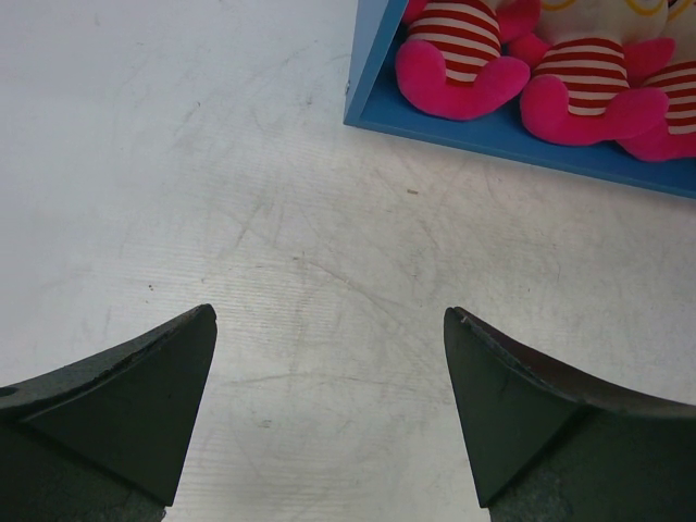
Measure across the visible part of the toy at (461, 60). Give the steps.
True size ≈ 9.6 cm
Edge pixels: (396, 60), (519, 60)
Size in the image = 519 − 396 = 123 px
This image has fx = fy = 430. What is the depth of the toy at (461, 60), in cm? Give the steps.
Depth = focal length × true size / size in the image = 430 × 9.6 / 123 = 33.6 cm
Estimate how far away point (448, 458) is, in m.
0.344
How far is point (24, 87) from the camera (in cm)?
33.9
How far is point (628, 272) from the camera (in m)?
0.415
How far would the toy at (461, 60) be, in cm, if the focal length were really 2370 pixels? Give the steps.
Depth = focal length × true size / size in the image = 2370 × 9.6 / 123 = 185.0 cm
